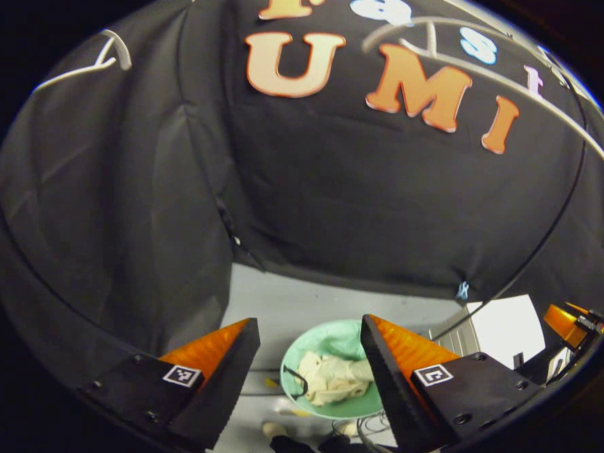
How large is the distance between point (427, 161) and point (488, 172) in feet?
0.92

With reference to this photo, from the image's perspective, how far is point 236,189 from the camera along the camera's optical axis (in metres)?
0.89

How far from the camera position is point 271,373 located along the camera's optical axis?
2.339 feet

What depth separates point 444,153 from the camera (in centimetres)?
61.6

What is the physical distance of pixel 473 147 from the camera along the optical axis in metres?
0.56

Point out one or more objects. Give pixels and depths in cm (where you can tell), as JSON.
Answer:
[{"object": "round green laundry hamper", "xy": [297, 350], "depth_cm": 55.6}, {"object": "cream garment", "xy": [335, 383]}, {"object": "bare white hanger", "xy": [511, 81]}]

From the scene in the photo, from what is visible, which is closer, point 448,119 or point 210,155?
point 448,119

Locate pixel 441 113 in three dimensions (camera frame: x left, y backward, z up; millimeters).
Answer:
(-465, -520, 435)

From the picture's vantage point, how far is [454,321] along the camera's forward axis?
548 mm

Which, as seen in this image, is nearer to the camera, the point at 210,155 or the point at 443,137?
the point at 443,137

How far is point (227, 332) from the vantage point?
12.0 cm

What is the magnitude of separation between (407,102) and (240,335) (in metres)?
0.77

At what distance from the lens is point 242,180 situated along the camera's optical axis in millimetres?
847

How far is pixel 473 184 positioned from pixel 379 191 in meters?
0.41

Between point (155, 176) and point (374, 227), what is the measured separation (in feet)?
2.81

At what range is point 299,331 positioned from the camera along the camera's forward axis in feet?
3.03

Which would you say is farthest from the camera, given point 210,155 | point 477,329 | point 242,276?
point 242,276

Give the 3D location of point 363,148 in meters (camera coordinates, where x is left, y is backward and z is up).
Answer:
(-0.208, -0.675, 0.302)
